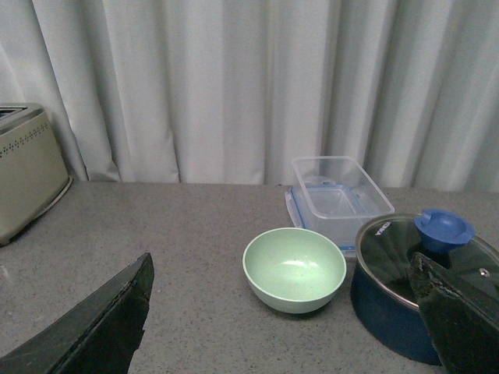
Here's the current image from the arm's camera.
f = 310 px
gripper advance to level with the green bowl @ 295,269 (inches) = 10.5
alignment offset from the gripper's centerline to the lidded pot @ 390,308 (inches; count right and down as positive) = (+5.7, +8.3)
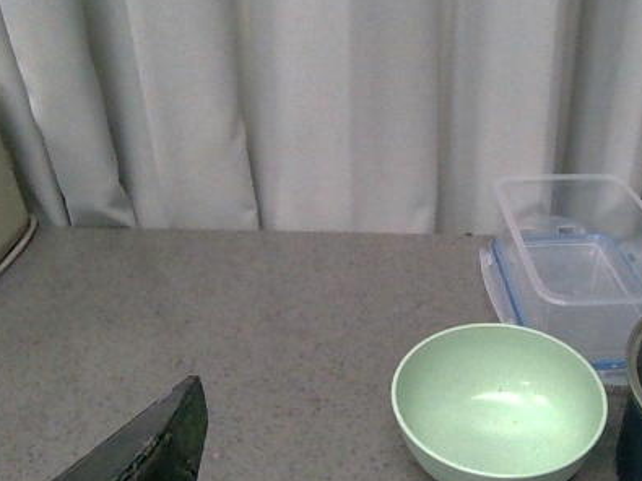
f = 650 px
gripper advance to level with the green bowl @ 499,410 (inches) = 10.5
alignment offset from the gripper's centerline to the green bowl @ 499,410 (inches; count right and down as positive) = (+2.3, +10.4)
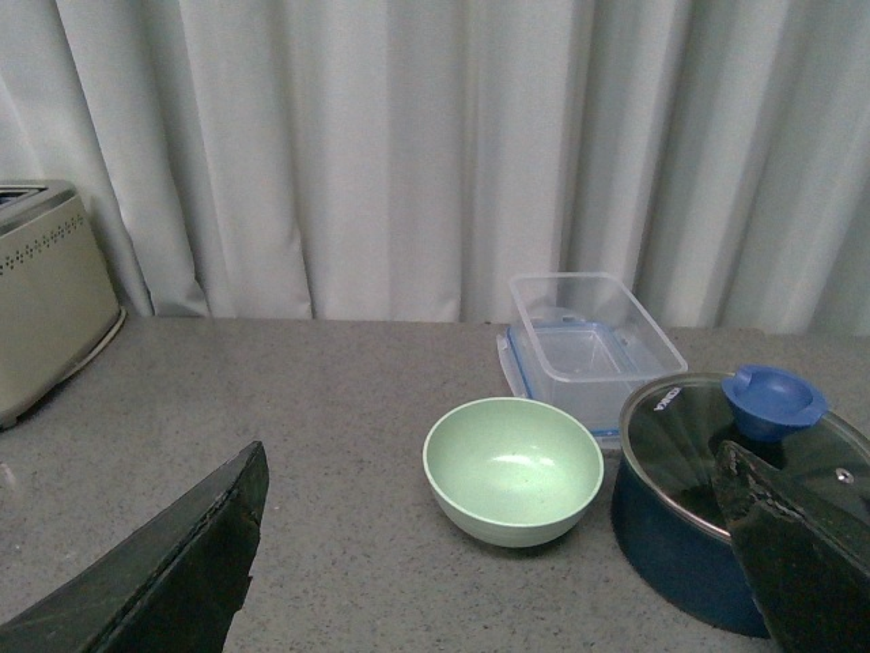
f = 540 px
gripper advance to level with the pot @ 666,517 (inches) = 6.4
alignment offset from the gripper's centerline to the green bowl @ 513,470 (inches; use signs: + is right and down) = (+2.3, +10.4)
